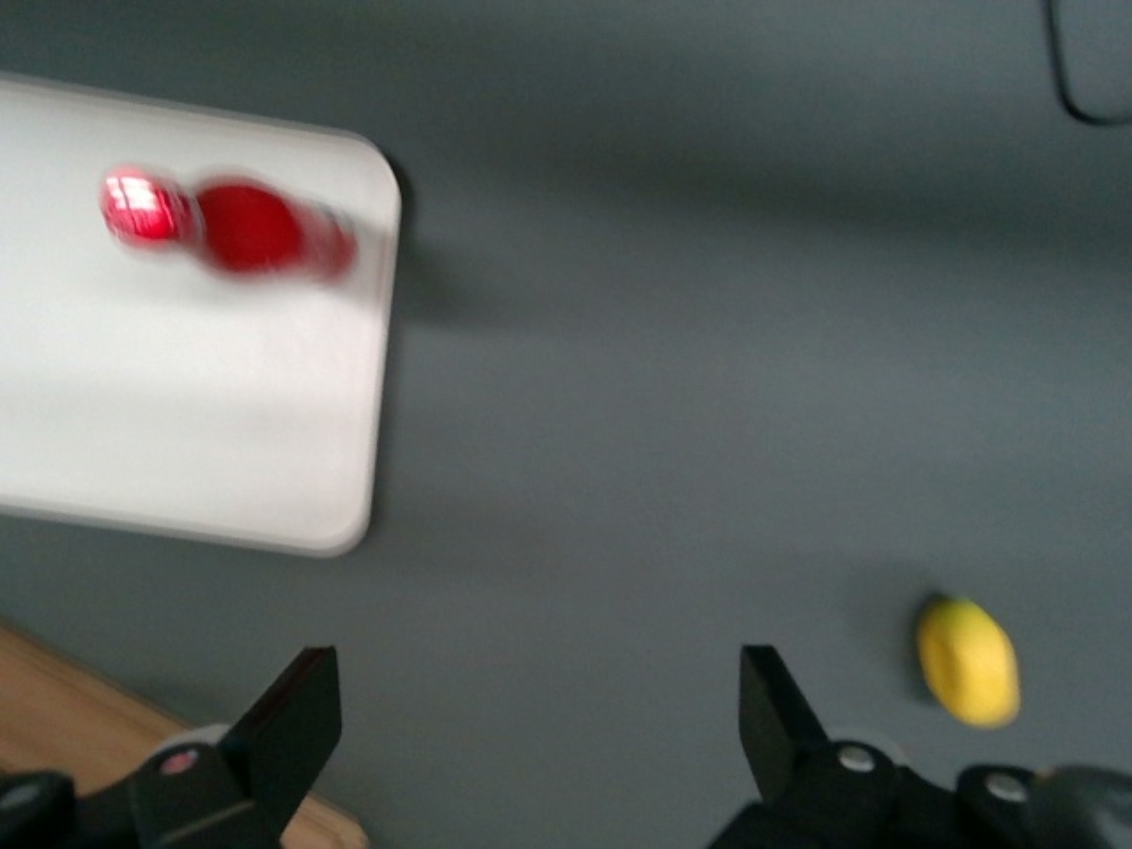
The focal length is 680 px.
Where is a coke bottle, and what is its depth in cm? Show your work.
Position in the image: (232, 223)
Edges: (224, 272), (233, 177)
Size in the image = √((233 − 224)² + (272 − 177)²) = 95 px
True size ≈ 4.2 cm
Distance from the camera = focal length × true size / size in the image = 680 × 4.2 / 95 = 30.1 cm
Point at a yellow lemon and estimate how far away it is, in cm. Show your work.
Position in the image: (966, 662)
Edges: (954, 596), (979, 728)
Size in the image = √((979 − 954)² + (728 − 596)²) = 134 px
True size ≈ 8.8 cm
Distance from the camera = focal length × true size / size in the image = 680 × 8.8 / 134 = 44.7 cm
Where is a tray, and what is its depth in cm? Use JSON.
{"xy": [195, 425], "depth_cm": 44.7}
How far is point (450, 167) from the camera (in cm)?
42.2
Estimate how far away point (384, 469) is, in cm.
45.6
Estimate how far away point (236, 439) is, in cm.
44.9
